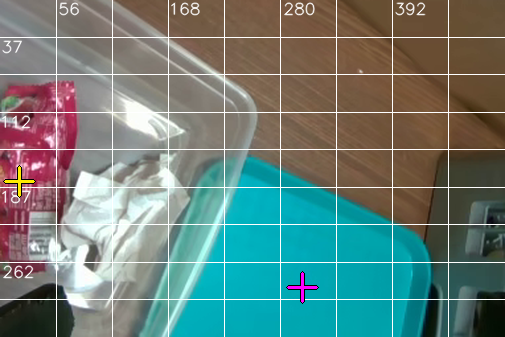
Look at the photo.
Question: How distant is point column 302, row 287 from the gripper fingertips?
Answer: 337 millimeters.

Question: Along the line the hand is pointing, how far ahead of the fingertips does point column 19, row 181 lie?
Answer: 176 millimeters.

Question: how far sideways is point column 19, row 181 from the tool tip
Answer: 170 millimeters left.

